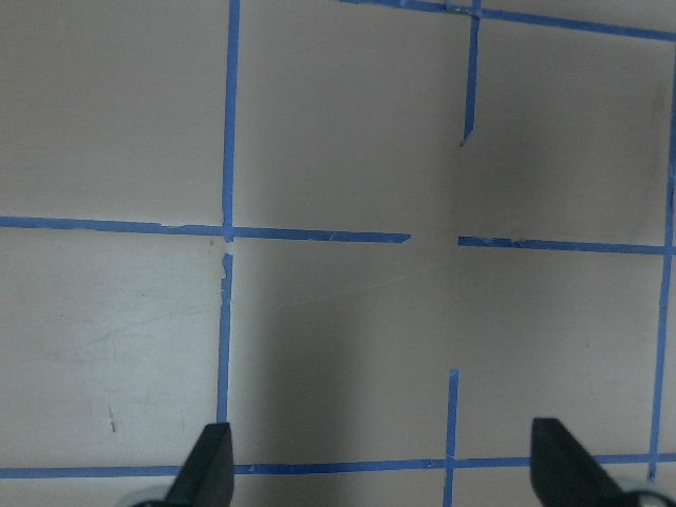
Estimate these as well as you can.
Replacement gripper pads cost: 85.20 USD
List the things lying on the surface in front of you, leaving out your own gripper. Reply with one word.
Tape
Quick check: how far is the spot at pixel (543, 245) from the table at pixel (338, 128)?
Close to 0.255 m.
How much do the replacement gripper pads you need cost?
85.20 USD
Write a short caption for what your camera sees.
Tape grid on a plain surface
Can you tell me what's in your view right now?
A flat, pale greyish surface is marked with a grid of blue tape lines that has some gaps, and dark gripper fingers show at the bottom edge.
